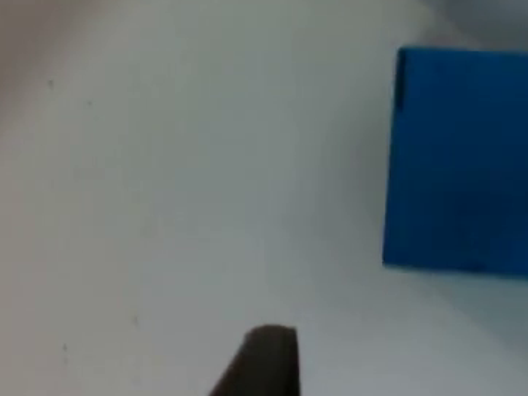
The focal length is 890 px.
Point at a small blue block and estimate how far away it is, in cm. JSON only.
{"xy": [505, 139], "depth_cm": 19.3}
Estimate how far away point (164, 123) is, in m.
0.254
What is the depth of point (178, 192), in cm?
25.1
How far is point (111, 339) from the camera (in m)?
0.247
